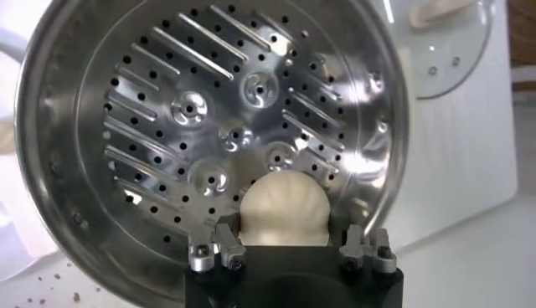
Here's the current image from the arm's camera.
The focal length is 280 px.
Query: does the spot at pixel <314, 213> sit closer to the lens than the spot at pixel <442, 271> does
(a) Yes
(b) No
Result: a
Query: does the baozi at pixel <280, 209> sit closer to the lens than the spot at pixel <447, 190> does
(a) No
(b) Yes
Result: b
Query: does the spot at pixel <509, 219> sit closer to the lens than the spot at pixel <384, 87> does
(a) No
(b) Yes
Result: a
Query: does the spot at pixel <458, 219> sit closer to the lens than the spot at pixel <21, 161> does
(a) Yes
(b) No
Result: b
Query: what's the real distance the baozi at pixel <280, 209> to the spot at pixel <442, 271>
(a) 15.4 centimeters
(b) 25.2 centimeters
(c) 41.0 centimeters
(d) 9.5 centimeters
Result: c
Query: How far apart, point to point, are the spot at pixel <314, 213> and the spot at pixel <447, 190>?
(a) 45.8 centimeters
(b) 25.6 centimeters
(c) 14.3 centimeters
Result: a
